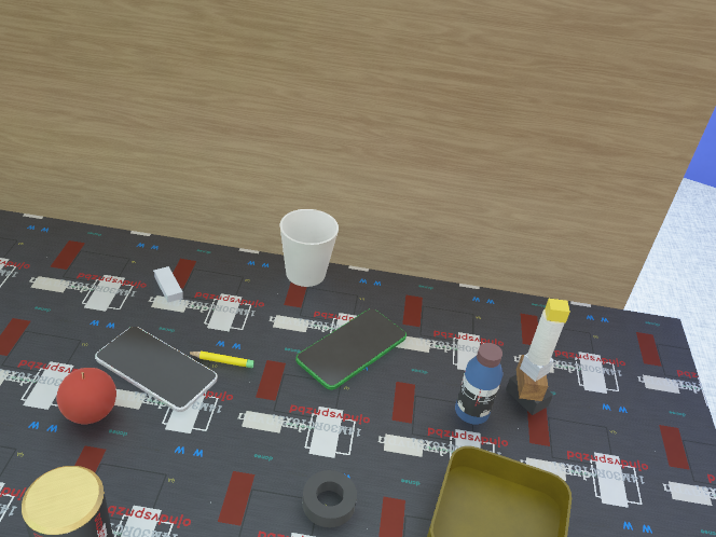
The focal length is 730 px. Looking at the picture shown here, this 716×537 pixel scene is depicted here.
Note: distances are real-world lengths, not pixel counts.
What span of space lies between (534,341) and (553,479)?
0.168 metres

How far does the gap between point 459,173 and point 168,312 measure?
1.894 feet

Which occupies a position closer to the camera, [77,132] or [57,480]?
[57,480]

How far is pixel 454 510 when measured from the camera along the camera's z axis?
0.859 m

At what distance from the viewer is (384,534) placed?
83.1 centimetres

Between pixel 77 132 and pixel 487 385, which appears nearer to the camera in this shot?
pixel 487 385

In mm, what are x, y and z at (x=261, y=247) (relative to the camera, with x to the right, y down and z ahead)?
(-197, -43, 1489)

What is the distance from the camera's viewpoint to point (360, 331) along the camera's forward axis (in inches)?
41.74

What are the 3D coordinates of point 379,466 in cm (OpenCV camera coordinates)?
(2.6, 24.2, 89.9)

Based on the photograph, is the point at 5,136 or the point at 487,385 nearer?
the point at 487,385

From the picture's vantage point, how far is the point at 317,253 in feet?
3.553

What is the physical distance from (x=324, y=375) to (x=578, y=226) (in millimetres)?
630

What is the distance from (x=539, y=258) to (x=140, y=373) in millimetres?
801

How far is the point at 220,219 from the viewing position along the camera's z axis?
1.456 m

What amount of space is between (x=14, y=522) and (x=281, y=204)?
767 mm

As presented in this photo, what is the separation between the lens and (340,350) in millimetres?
1027

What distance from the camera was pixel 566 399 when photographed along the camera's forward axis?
1012 mm

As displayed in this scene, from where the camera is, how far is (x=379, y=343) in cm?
104.6

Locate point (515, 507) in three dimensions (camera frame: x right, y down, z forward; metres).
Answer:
(0.187, 0.283, 0.871)

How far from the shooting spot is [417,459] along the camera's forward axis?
2.991ft

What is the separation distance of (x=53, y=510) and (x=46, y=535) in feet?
0.073

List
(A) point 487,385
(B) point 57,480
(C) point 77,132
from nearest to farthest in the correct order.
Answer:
(B) point 57,480 < (A) point 487,385 < (C) point 77,132

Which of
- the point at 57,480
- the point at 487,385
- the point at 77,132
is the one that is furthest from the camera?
the point at 77,132
